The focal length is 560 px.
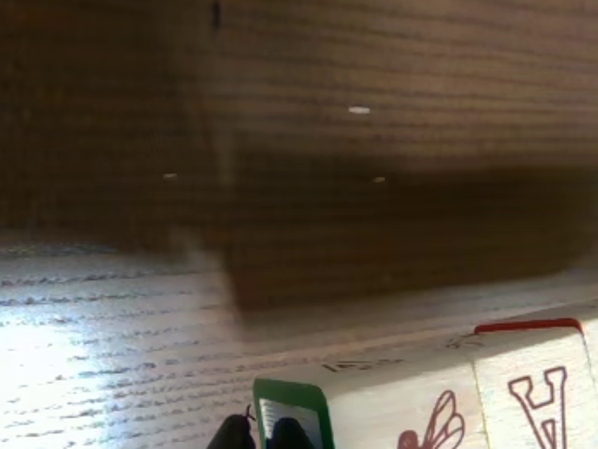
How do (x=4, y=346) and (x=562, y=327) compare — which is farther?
(x=562, y=327)

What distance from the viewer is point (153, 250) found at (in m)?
0.11

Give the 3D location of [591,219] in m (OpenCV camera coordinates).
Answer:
(0.091, -0.001, 0.179)

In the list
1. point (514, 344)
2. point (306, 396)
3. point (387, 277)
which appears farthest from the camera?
point (387, 277)

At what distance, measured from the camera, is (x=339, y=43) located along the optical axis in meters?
0.12

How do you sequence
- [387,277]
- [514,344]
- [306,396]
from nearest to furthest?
[306,396] < [514,344] < [387,277]

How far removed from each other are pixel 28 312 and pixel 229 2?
0.07 metres

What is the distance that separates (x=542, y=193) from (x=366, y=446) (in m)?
0.10

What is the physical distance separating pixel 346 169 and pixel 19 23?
7.2 centimetres

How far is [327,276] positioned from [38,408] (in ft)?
0.23

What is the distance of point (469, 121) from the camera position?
14.2 cm

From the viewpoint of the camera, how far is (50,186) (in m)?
0.10

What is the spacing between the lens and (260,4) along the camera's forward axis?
0.11m

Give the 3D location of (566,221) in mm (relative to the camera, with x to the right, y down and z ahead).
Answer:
(80, -1, 173)

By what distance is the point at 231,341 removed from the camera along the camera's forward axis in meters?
0.13

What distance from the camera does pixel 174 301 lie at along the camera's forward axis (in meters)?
0.12

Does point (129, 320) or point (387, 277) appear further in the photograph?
point (387, 277)

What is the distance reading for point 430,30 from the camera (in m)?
0.13

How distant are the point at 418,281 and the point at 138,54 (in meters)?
0.09

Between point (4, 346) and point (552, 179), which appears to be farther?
point (552, 179)

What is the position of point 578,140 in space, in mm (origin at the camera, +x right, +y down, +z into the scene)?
(79, -24, 164)

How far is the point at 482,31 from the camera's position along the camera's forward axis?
0.14 m
